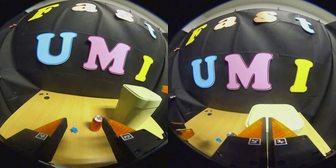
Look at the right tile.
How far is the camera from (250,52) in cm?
48.9

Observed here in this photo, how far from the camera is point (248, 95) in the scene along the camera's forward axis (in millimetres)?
607

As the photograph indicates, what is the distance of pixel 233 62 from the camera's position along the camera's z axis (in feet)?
1.715

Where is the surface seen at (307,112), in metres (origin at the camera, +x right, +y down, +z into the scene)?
(0.568, 0.345, 0.567)

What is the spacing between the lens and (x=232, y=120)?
629mm

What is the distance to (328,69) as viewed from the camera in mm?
400

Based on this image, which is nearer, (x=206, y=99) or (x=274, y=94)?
(x=274, y=94)

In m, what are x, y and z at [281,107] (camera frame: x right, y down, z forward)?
(0.136, 0.130, 0.319)

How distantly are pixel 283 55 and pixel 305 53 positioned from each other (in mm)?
185

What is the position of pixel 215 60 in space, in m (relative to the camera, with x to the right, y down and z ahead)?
(-0.311, -0.216, 0.530)

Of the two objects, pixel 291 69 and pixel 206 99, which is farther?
pixel 206 99

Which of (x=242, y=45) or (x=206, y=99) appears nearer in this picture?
(x=242, y=45)

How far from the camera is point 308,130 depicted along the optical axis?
33.4cm

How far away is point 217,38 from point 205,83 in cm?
45.8

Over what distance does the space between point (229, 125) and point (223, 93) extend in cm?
32.8

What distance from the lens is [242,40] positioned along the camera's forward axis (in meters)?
0.468

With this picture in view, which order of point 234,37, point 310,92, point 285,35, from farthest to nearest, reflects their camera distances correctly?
point 310,92, point 234,37, point 285,35

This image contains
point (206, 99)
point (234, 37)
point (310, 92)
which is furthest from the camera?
point (206, 99)

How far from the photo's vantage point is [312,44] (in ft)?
1.223

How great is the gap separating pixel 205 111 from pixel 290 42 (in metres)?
1.182

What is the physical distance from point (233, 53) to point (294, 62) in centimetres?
45.5

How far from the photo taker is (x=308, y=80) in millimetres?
478

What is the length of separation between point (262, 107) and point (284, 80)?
305 millimetres
